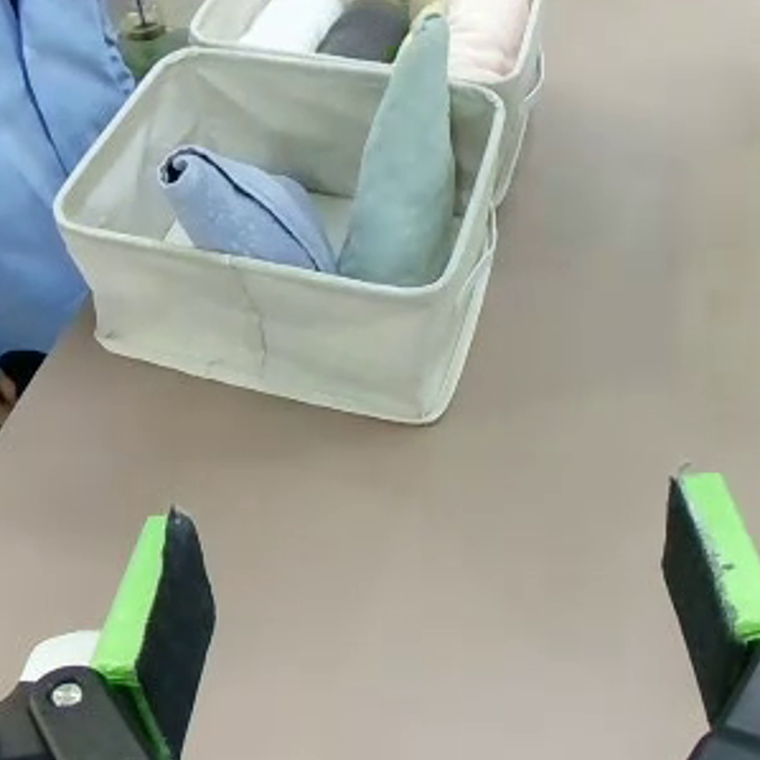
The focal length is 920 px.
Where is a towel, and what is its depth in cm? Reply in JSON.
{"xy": [395, 247], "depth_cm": 64.6}
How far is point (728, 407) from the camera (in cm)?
63.7
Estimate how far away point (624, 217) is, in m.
0.775
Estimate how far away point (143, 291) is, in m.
0.627
